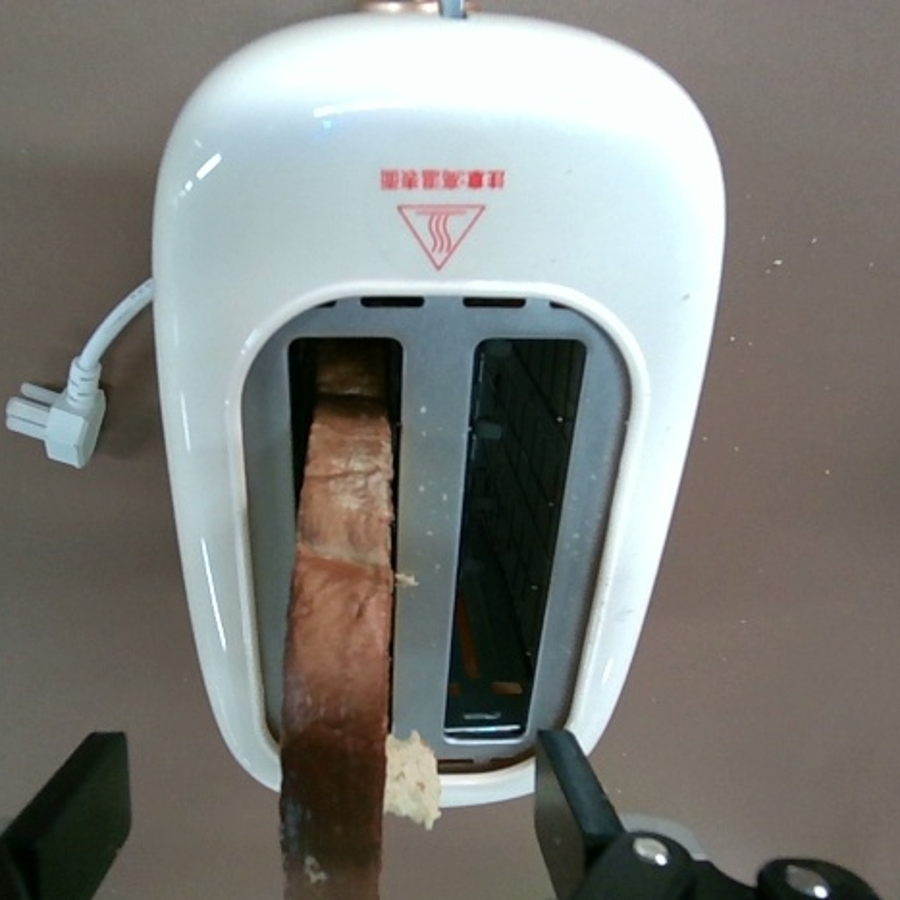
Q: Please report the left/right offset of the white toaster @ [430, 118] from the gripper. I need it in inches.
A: Approximately 0.8 inches to the right.
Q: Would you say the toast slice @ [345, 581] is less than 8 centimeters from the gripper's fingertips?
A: yes
